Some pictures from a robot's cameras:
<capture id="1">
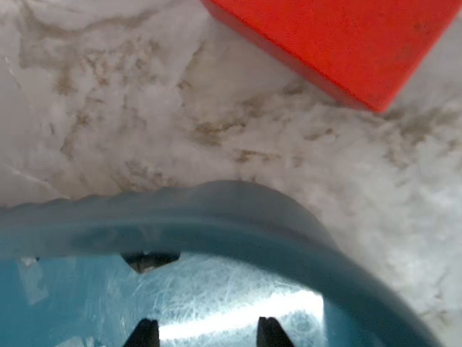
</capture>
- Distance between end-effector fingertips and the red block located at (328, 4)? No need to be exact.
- approx 0.09 metres
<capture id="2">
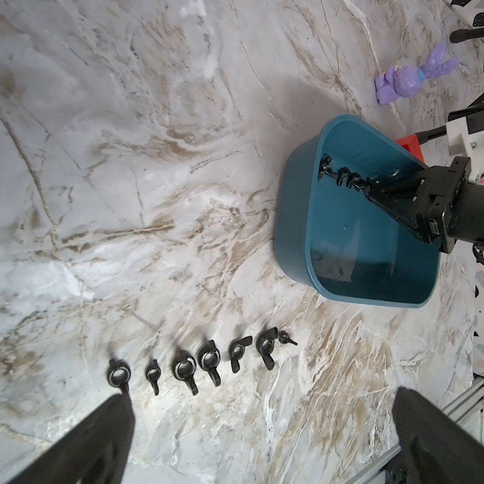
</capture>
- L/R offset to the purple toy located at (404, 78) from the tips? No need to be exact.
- Just about 0.18 metres to the right.
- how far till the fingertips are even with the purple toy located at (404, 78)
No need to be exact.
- Still 0.33 metres.
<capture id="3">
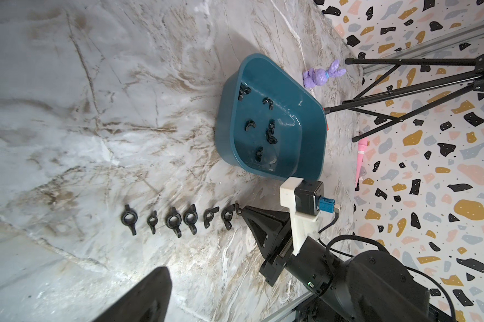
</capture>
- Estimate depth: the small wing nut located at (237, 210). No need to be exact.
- The depth is 0.32 metres.
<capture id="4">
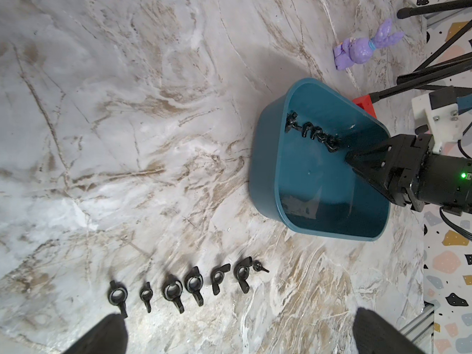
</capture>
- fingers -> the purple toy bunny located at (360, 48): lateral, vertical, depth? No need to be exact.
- The fingertips need to go 0.18 metres to the right, 0.10 metres up and 0.34 metres forward.
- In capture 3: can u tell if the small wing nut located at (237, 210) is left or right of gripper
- left
